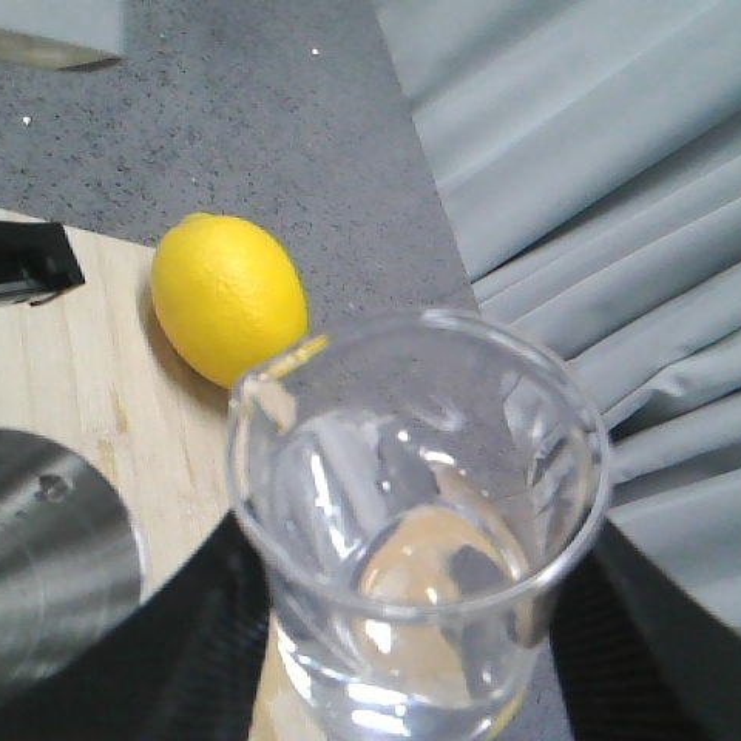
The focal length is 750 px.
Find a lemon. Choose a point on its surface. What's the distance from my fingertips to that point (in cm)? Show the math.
Where the fingertips would meet: at (422, 559), depth ≈ 11.7 cm
Lemon: at (229, 300), depth ≈ 31.6 cm
Ahead = object depth - fingertip depth = 31.6 - 11.7 = 19.9 cm
Right of the fingertips ≈ -8.0 cm
Down from the fingertips ≈ -5.4 cm
Straight-line distance = sqrt(ahead^2 + right^2 + down^2) = sqrt(19.9^2 + (-8.0)^2 + (-5.4)^2) = 22.1 cm
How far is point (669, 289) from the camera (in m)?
0.607
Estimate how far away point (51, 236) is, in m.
0.190
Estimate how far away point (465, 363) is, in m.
0.121
